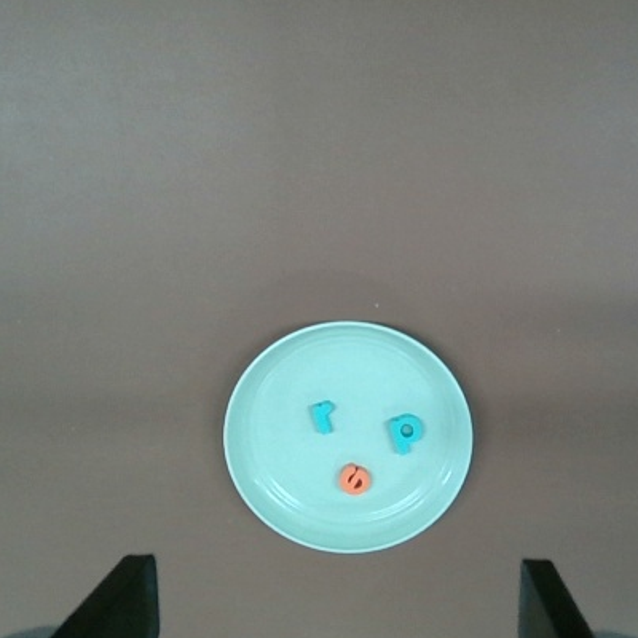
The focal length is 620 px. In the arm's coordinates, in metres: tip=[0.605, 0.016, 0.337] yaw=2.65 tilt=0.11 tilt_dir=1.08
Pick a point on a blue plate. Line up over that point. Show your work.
Blue plate: pixel (354, 397)
Where the gripper would land: (366, 332)
Offset right in the image ~ -0.011 m
Offset up in the image ~ -0.056 m
Image right, in the arm's axes = (cos(yaw), sin(yaw)) = (cos(2.65), sin(2.65)) = (-0.882, 0.472)
Image up, in the arm's axes = (-sin(yaw), cos(yaw)) = (-0.472, -0.882)
Move = offset right * image right + offset up * image up = -0.011 * (-0.882, 0.472) + (-0.056) * (-0.472, -0.882) = (0.036, 0.044) m
Goal = tip + move = (0.605, 0.016) + (0.036, 0.044) = (0.641, 0.060) m
Length of the move = sqrt(0.036**2 + 0.044**2) = 0.057 m
Already lined up (within 0.02 m)? 0.057 >= 0.02, so no
